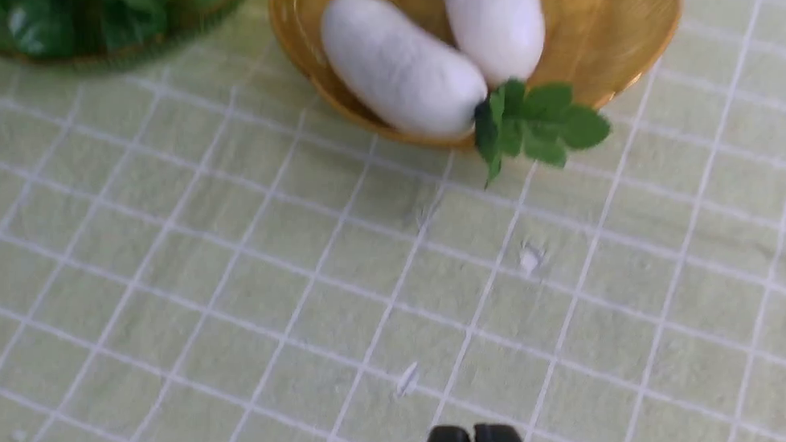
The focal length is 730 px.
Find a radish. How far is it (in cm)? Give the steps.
Pixel: (412, 79)
Endpoints: (370, 108), (425, 31)
Size in the image = sqrt((425 - 370)^2 + (108 - 31)^2) = 95 px
Physical size ≈ 5.5 cm
Depth = focal length * physical size / size in the image = 730 * 5.5 / 95 = 42.3 cm
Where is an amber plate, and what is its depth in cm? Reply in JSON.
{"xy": [612, 25], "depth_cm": 47.3}
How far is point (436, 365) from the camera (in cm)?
40.2
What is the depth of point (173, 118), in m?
0.473
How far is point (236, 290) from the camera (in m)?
0.426
